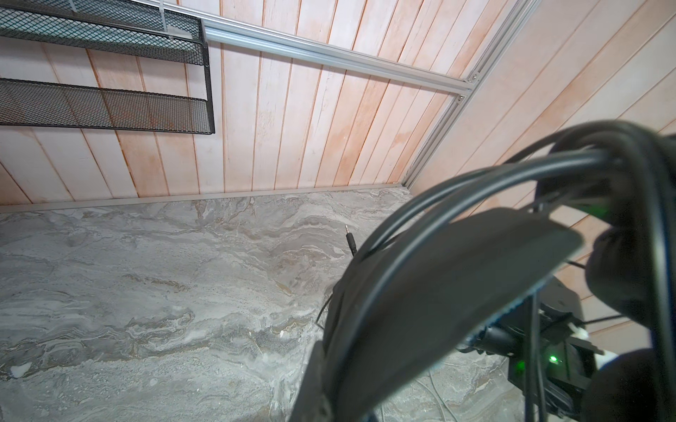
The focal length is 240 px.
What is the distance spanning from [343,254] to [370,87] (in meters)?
0.435

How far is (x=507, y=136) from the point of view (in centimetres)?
68.3

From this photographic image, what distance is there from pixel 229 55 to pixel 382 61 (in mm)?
339

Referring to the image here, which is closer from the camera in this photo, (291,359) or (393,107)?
(291,359)

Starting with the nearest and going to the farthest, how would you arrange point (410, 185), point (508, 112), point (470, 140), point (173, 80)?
point (173, 80) < point (508, 112) < point (470, 140) < point (410, 185)

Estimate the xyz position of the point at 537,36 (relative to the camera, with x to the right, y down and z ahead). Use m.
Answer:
(0.524, -0.430, 0.600)

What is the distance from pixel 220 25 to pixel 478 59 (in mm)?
702

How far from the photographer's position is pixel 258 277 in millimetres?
546

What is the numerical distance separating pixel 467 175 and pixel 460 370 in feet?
2.111

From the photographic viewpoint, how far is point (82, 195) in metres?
0.546

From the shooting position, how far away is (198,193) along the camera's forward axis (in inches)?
26.07

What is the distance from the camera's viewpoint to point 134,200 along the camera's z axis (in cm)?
58.2

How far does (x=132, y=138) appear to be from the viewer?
508 mm

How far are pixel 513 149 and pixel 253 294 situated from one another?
786 millimetres

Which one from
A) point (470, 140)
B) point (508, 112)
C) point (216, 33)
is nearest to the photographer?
point (216, 33)

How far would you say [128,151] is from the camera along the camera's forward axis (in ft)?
1.712

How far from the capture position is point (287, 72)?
53.9cm

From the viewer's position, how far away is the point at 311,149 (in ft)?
2.343

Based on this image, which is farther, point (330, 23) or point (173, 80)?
point (330, 23)

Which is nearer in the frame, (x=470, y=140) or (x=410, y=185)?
(x=470, y=140)

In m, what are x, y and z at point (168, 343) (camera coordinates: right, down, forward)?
(-0.291, 0.211, 0.424)

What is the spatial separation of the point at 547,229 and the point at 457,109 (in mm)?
860

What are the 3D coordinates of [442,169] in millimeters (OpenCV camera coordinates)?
(411, -165, 871)
